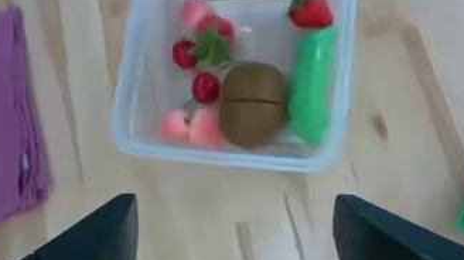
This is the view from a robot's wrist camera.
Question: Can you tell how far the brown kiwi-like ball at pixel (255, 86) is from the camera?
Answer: The picture puts the brown kiwi-like ball at pixel (255, 86) at a depth of 34.3 centimeters.

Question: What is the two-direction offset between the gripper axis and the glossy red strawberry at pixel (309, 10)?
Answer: The in-plane displacement between the gripper axis and the glossy red strawberry at pixel (309, 10) amounts to 7.0 centimeters right and 2.0 centimeters up.

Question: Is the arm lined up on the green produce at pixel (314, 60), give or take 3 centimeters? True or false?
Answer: False

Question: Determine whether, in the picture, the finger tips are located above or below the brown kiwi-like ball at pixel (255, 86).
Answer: The finger tips appear below the brown kiwi-like ball at pixel (255, 86) in the picture.

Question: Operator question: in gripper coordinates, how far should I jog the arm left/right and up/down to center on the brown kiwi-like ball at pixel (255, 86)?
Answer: The in-plane displacement from the gripper axis to the brown kiwi-like ball at pixel (255, 86) amounts to 2.7 centimeters right and 3.2 centimeters down.

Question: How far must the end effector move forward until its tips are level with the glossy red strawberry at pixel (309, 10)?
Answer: To be level with the glossy red strawberry at pixel (309, 10), the gripper must still advance 27.4 centimeters.

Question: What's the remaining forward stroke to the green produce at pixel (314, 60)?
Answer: The along-axis distance from the fingertips to the green produce at pixel (314, 60) works out to 24.3 centimeters.

